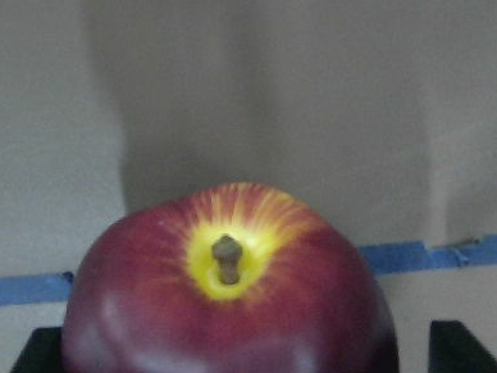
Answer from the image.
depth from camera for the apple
4.9 in
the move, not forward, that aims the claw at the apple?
Left: 0.3 in / up: 0.9 in
